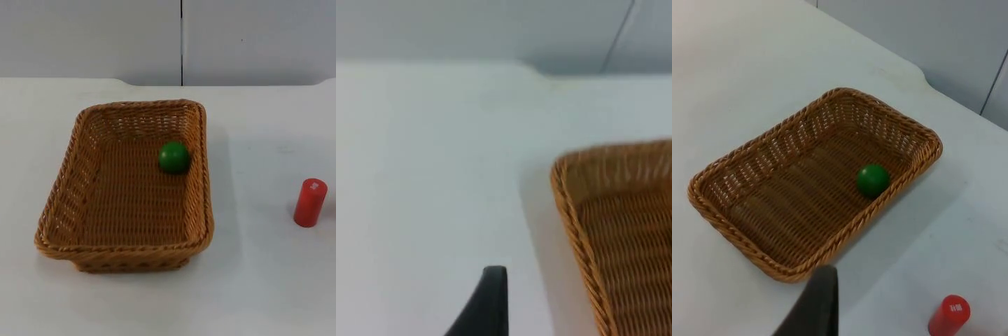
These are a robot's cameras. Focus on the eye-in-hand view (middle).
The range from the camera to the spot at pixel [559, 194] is 0.43 m.
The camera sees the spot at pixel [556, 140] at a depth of 0.55 m.
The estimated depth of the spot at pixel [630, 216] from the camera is 0.48 m.
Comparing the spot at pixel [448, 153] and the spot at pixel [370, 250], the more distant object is the spot at pixel [448, 153].
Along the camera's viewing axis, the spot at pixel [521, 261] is 0.45 m out.
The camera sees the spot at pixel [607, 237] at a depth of 0.47 m.
